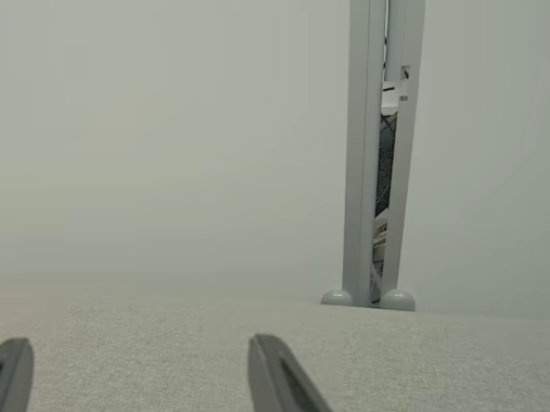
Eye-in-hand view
Query: Which one is more in the foreground, the surface at (548, 43) or the surface at (311, 229)?
Result: The surface at (548, 43)
Query: Please give distance of the surface at (109, 177) from the surface at (311, 229). (in m)
Result: 0.276 meters
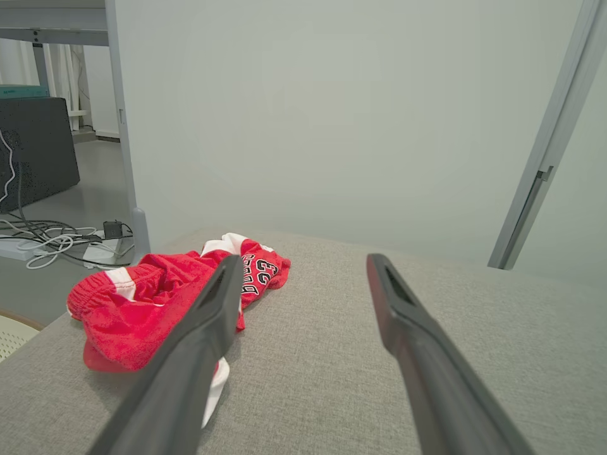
Query: Which one is more in the foreground, the surface at (394, 100) or the surface at (346, 230)?
Result: The surface at (394, 100)
Query: Please give distance of the surface at (346, 230) from the surface at (429, 394). (in m)
Result: 0.753 meters
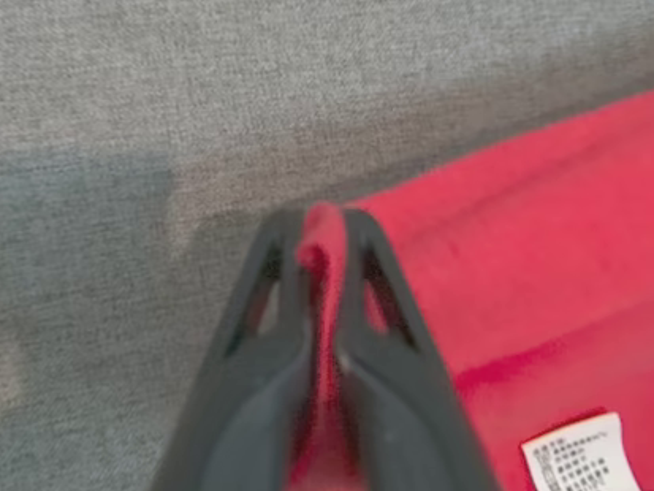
Query: Please give distance of the surface at (458, 3) from the surface at (509, 97). (in m)
Result: 0.027 meters
